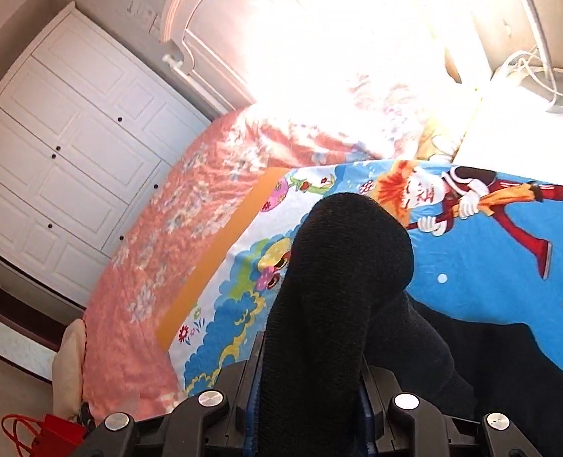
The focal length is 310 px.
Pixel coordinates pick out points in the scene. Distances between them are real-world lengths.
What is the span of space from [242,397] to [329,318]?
0.035 meters

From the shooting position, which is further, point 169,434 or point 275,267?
point 275,267

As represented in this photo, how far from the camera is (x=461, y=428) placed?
0.059 meters

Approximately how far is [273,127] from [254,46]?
1.171ft

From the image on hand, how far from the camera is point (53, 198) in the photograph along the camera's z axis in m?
1.691

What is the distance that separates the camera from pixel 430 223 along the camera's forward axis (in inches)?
15.75

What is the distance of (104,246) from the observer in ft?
6.456

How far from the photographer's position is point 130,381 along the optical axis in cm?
77.2

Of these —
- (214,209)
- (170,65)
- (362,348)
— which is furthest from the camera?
(170,65)

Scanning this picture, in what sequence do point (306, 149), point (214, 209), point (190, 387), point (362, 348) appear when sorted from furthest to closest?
point (214, 209) → point (306, 149) → point (190, 387) → point (362, 348)

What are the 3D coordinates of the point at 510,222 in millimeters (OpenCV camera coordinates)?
(286, -17, 310)

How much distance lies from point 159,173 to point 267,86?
1209mm

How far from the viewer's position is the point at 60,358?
121.9 cm

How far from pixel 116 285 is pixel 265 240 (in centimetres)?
104.4

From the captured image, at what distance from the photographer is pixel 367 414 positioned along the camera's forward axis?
6.9 centimetres

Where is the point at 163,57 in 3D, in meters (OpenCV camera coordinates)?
(-0.696, -1.026, 1.521)

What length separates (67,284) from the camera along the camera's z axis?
1.832 m

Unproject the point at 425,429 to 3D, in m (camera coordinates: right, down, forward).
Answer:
(0.034, 0.047, 0.055)

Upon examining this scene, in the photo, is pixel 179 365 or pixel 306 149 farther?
pixel 306 149

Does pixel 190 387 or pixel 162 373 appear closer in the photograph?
pixel 190 387

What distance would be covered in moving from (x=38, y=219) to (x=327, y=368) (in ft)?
7.593

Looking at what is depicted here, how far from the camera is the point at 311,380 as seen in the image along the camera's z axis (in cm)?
8.5

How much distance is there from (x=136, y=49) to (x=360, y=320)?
90.94 inches
